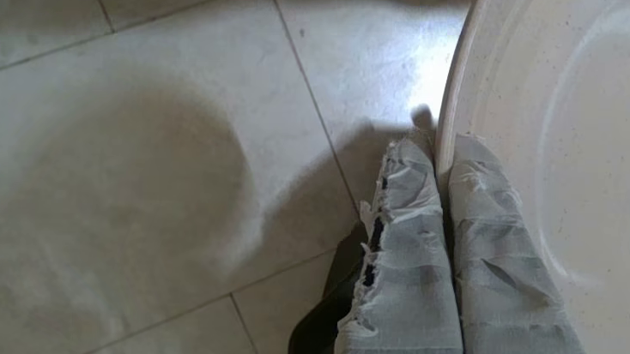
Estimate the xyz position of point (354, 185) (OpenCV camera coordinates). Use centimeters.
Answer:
(5.2, 1.1, 70.1)

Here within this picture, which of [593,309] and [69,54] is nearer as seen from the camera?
[593,309]

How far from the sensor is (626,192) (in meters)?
0.155

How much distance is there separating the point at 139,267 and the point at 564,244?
1.973ft

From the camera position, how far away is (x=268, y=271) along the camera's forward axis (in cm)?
69.9

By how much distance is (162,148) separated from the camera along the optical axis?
674 millimetres

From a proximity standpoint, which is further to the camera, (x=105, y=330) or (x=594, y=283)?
(x=105, y=330)

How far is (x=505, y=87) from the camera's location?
140 millimetres

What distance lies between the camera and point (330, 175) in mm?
697

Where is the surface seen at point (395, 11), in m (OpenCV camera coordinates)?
(0.102, -0.206, 0.690)

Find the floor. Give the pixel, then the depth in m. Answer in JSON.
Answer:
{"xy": [100, 171], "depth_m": 0.669}

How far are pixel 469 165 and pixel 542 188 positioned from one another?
0.047 m

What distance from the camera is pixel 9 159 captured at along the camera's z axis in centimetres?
65.8

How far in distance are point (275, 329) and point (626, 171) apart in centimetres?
60.2

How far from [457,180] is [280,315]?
2.035ft

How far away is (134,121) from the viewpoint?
668 mm

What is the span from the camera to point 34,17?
651 millimetres

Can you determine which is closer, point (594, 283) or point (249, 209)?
point (594, 283)
